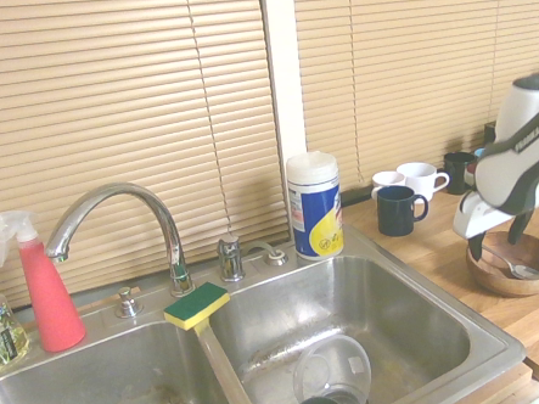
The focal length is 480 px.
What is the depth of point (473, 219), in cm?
76.4
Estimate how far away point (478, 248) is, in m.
0.841
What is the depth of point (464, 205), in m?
0.755
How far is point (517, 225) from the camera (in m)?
0.874
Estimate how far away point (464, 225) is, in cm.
77.5
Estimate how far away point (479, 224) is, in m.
0.782
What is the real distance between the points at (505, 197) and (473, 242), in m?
0.256
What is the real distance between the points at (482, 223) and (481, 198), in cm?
5.0
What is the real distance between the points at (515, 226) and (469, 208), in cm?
17.7
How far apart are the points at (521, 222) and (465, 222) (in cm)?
15.5
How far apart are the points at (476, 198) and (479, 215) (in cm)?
3.1
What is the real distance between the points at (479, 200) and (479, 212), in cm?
2.0
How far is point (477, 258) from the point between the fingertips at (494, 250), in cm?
5.2
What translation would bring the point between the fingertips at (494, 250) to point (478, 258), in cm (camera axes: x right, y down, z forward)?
-4.0, 1.1, -3.3
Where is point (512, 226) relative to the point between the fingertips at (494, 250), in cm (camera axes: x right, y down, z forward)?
3.1, -4.3, -0.7
